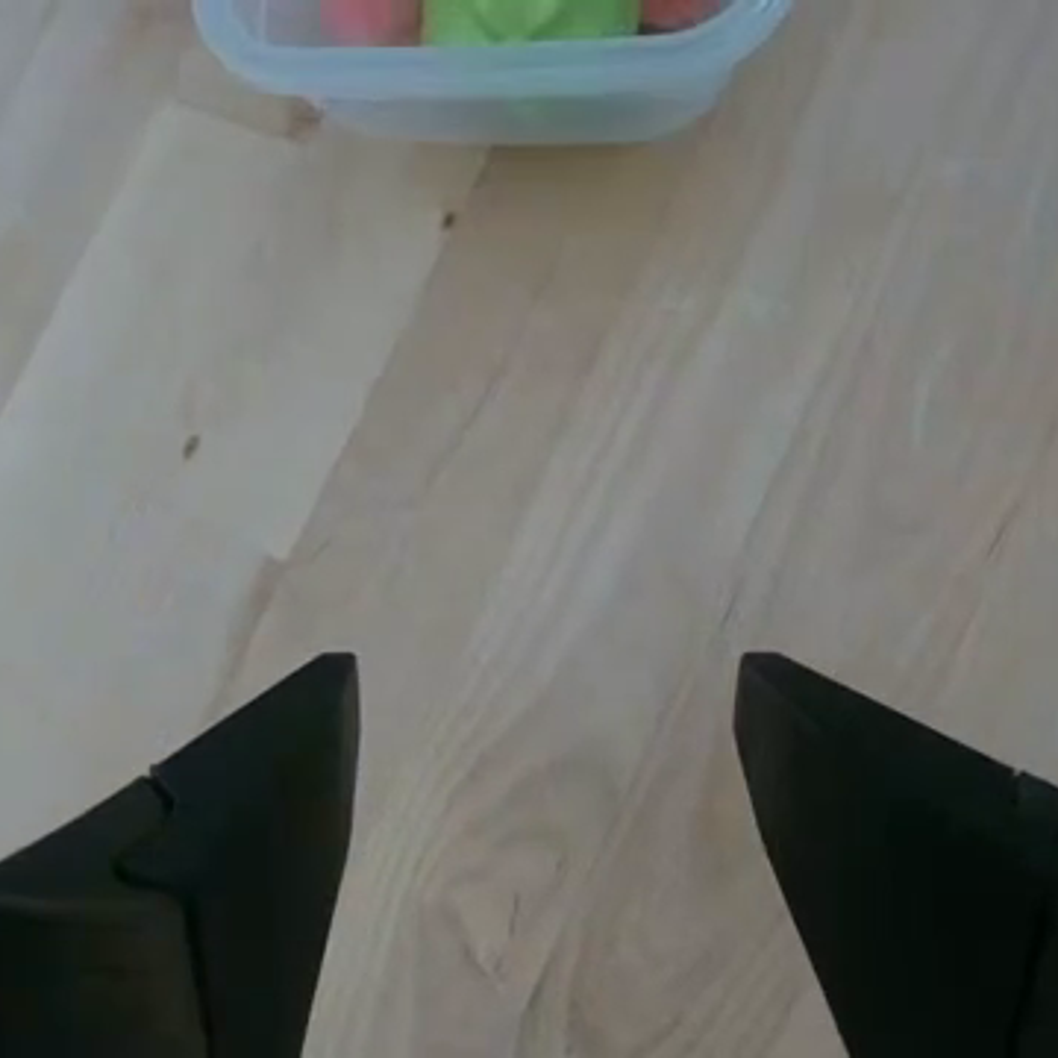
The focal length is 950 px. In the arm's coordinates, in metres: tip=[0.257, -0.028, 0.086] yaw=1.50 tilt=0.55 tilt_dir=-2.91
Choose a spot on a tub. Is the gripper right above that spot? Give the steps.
Tub: pixel (492, 83)
Spot straight below the gripper: (602, 706)
Error right in the image ~ -0.015 m
Error up in the image ~ 0.117 m
Image right, in the arm's axes = (cos(yaw), sin(yaw)) = (cos(1.50), sin(1.50)) = (0.071, 0.997)
Image up, in the arm's axes = (-sin(yaw), cos(yaw)) = (-0.997, 0.071)
Move = error right * image right + error up * image up = -0.015 * (0.071, 0.997) + 0.117 * (-0.997, 0.071) = (-0.118, -0.007) m
Goal = tip + move = (0.257, -0.028) + (-0.118, -0.007) = (0.139, -0.035) m
Length of the move = sqrt((-0.118)**2 + (-0.007)**2) = 0.118 m
Lined up (within 0.02 m)? 0.118 >= 0.02, so no
